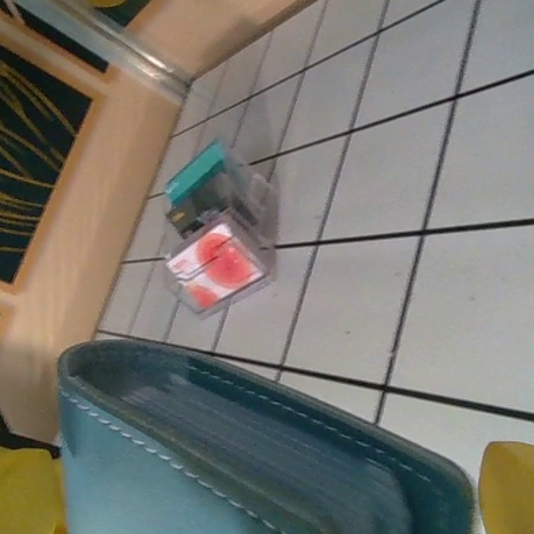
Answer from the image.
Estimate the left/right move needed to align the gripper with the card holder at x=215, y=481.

7 mm left

